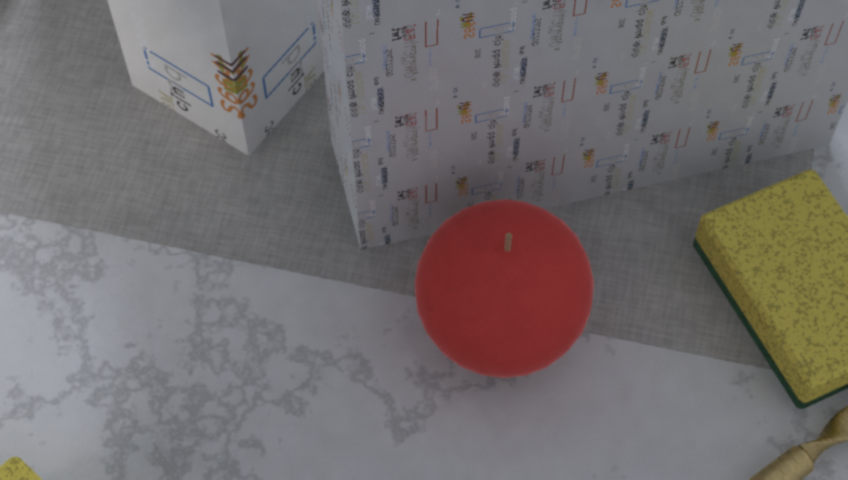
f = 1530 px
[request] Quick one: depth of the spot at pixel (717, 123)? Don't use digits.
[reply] Sixty-five centimetres
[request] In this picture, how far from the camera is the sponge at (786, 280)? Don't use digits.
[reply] Sixty-three centimetres
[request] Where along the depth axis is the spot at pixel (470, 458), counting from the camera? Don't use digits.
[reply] Sixty-two centimetres
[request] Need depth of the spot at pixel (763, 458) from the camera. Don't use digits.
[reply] Sixty-two centimetres
